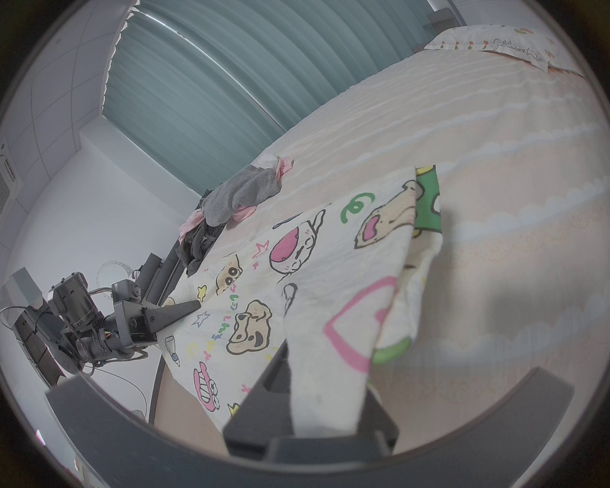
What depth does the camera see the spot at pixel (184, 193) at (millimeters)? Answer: Looks like 2005 millimeters.
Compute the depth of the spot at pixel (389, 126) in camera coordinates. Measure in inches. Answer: About 8.3 inches.
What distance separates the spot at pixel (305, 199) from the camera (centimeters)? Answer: That's 25.5 centimeters.
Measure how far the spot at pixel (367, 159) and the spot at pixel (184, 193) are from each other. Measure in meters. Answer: Somewhere around 2.645 meters.
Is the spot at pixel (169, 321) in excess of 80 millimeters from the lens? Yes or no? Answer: Yes.
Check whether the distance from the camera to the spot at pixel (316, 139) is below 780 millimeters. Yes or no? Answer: Yes.
